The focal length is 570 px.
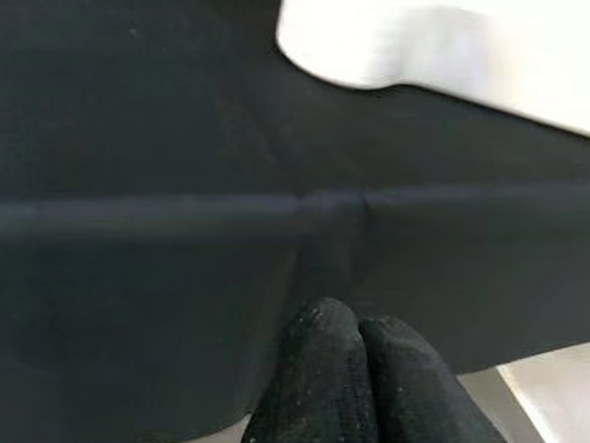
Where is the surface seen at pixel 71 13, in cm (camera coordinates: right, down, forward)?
(-9.4, -8.8, 24.9)

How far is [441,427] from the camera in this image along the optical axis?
2.48 inches

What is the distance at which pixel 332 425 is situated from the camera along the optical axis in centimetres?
6.2

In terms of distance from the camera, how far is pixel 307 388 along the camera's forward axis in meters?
0.068

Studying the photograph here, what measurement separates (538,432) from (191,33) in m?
0.934

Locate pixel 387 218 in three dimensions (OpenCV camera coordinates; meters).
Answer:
(0.038, -0.001, 0.233)

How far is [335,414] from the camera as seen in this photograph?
2.48 inches

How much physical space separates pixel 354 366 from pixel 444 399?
0.012 metres

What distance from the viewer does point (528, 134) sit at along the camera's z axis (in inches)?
11.84

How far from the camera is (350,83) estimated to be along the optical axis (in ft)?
0.918

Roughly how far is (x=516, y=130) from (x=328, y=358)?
10.36 inches

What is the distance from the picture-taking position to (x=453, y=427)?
63 mm

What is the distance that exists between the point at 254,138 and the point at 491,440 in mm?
182

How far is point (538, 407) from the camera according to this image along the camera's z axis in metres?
0.951

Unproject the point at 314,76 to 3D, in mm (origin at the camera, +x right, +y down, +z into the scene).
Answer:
(10, -70, 280)

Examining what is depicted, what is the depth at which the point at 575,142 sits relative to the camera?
0.309 metres
